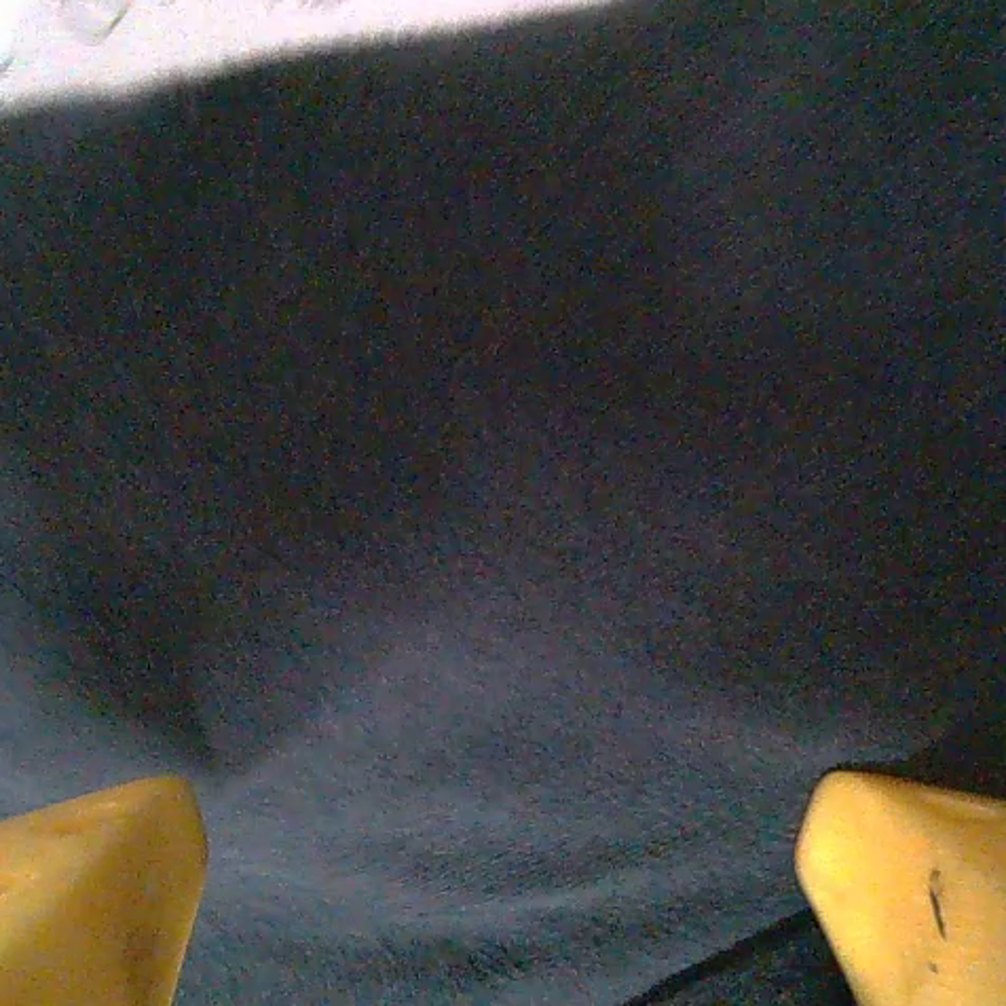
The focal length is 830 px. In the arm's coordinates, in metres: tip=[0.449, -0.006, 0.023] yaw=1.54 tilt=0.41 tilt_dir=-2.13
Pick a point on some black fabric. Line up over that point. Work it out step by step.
Black fabric: pixel (529, 444)
Going straight down, the gripper lands at: (540, 784)
Error right in the picture ~ 0.000 m
Error up in the picture ~ 0.041 m
Picture right, in the arm's axes = (cos(yaw), sin(yaw)) = (cos(1.54), sin(1.54)) = (0.031, 1.000)
Picture up, in the arm's axes = (-sin(yaw), cos(yaw)) = (-1.000, 0.031)
Move = error right * picture right + error up * picture up = 0.000 * (0.031, 1.000) + 0.041 * (-1.000, 0.031) = (-0.041, 0.001) m
New position = tip + move = (0.449, -0.006) + (-0.041, 0.001) = (0.408, -0.005) m
Distance to move = sqrt((-0.041)**2 + 0.001**2) = 0.041 m
Already lined up (within 0.02 m)? 0.041 >= 0.02, so no
